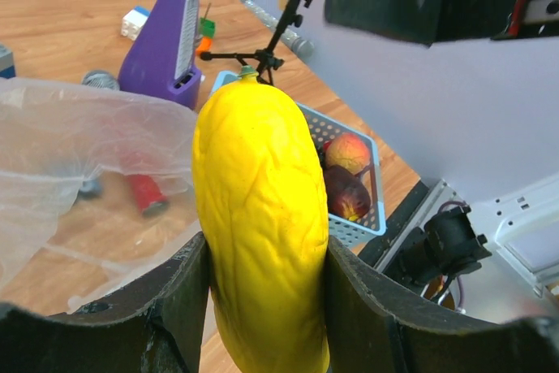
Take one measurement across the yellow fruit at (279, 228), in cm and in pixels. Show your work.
True span: about 4.1 cm
Edges: (206, 238), (328, 222)
Apparent span = sqrt((328 - 206)^2 + (238 - 222)^2) = 123 px
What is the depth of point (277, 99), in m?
0.114
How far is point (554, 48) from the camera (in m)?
0.594
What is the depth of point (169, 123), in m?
0.299
